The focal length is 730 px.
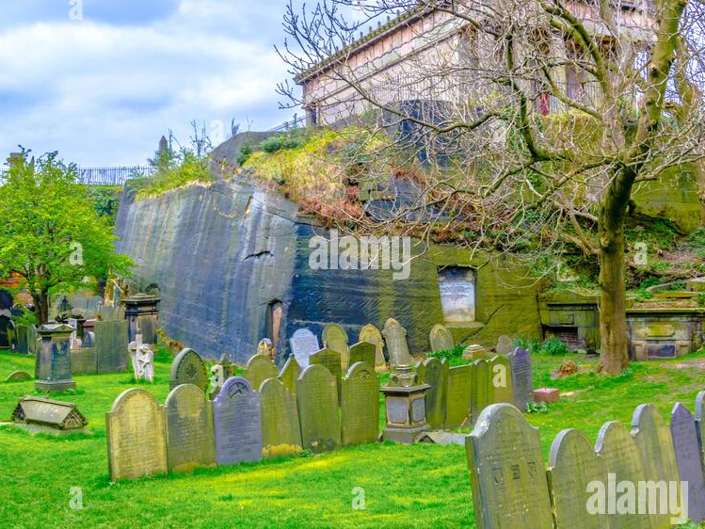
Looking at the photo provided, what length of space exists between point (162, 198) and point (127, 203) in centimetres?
483

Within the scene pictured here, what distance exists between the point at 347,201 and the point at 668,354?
8.98 m

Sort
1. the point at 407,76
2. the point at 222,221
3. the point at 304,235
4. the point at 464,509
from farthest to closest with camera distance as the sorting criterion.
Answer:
the point at 222,221 > the point at 304,235 > the point at 407,76 > the point at 464,509

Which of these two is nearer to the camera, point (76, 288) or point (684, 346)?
point (684, 346)

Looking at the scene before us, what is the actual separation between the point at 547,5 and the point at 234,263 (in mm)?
12731

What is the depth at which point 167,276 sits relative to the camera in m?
25.2

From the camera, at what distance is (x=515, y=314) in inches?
801

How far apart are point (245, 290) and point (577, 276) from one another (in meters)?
9.37

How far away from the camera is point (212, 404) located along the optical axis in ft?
27.7

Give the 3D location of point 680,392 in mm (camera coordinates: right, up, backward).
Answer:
(5427, -2130, -11906)

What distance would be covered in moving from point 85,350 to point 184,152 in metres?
10.1

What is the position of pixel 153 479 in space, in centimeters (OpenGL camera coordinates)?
(-213, -231, -772)

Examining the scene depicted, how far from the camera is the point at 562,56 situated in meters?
12.9

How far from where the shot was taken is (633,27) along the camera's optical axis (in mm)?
13496

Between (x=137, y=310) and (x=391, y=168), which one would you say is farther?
(x=137, y=310)

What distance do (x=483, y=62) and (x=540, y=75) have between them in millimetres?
1003

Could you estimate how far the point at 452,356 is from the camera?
1741 centimetres

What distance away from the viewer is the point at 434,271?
66.5 ft

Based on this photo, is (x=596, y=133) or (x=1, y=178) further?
(x=1, y=178)

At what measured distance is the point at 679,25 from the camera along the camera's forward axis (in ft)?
37.7

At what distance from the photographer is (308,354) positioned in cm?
1816

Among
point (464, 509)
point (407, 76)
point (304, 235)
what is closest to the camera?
point (464, 509)

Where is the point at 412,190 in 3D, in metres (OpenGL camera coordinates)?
(1.68, 2.04, -20.34)
